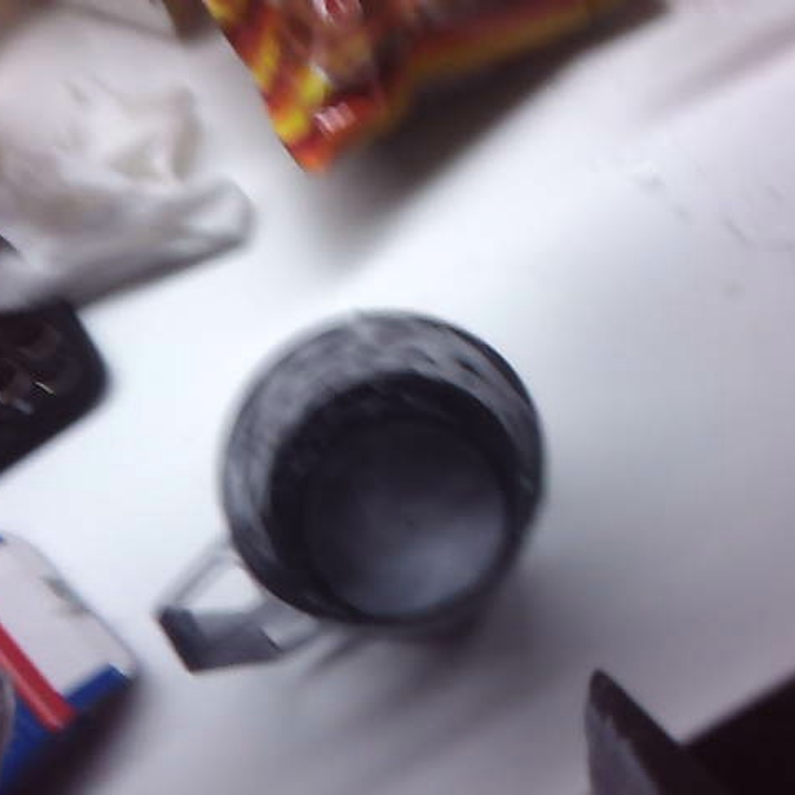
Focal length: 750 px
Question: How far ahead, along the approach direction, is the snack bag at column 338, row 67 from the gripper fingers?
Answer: I'd say 22.5 centimeters.

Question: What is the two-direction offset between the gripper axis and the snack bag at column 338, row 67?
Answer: You'd move 0.1 centimeters to the left and 5.3 centimeters up.

